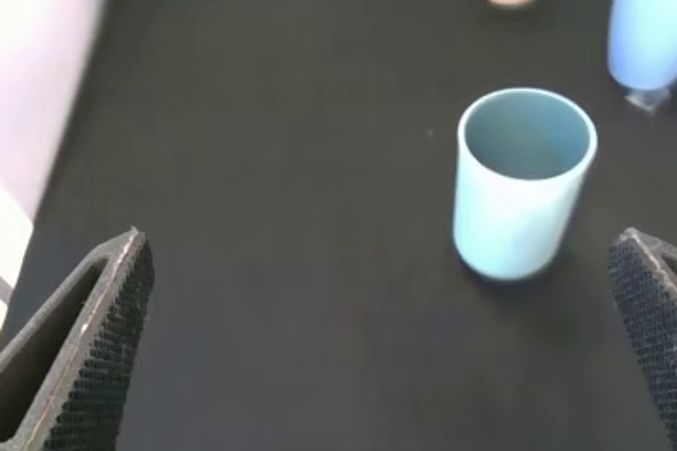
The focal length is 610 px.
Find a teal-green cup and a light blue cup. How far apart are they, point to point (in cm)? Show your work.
Teal-green cup: at (521, 183), depth ≈ 31.6 cm
Light blue cup: at (670, 16), depth ≈ 40.4 cm
Gap in the image plane ≈ 18.1 cm
Depth gap = 40.4 - 31.6 = 8.8 cm
Distance = √(gap in the image plane² + depth gap²) = √(18.1² + 8.8²) = 20.1 cm
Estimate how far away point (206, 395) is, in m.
0.365
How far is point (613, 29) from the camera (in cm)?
44.9
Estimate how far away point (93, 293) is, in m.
0.106
